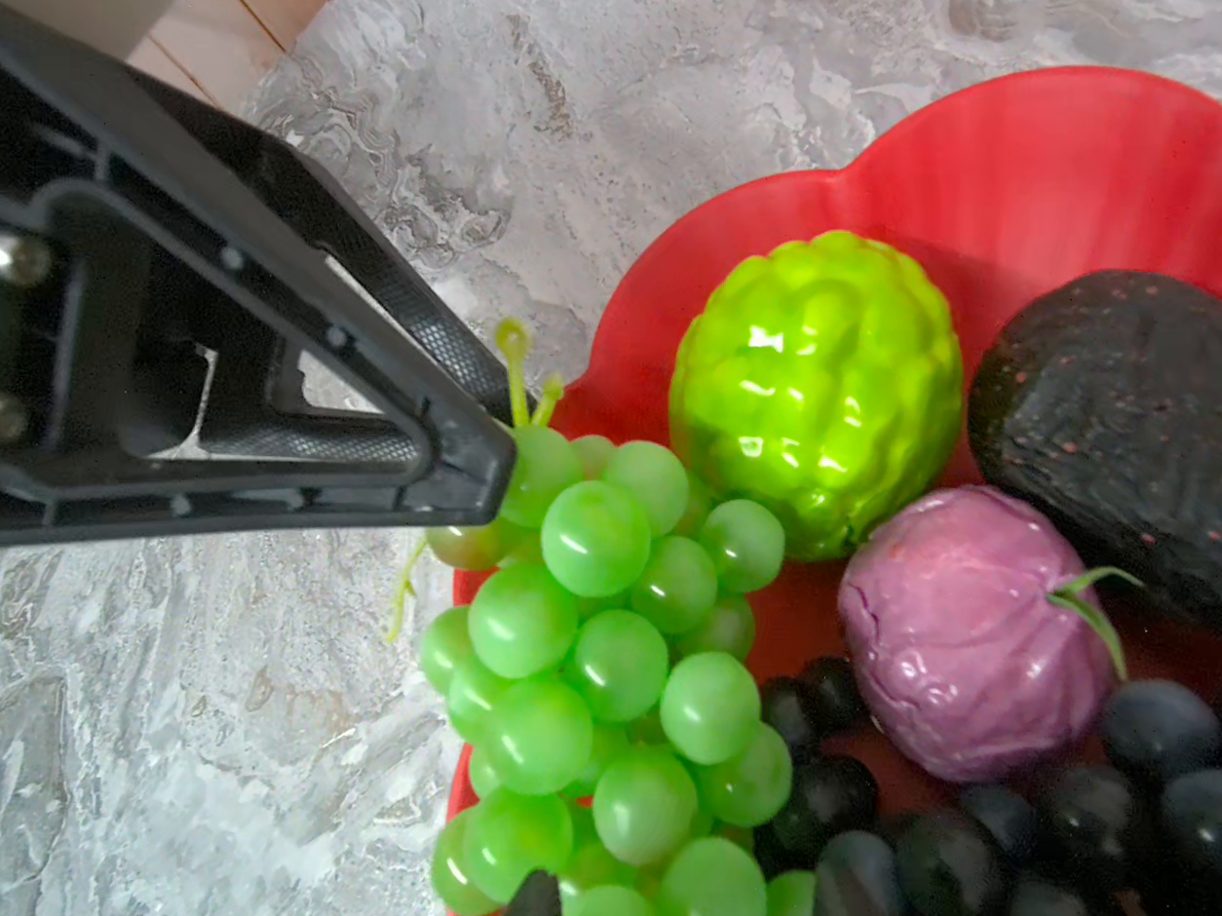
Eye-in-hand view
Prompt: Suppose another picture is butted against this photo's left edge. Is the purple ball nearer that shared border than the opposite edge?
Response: No

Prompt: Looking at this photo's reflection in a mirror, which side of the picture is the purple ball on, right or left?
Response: Left

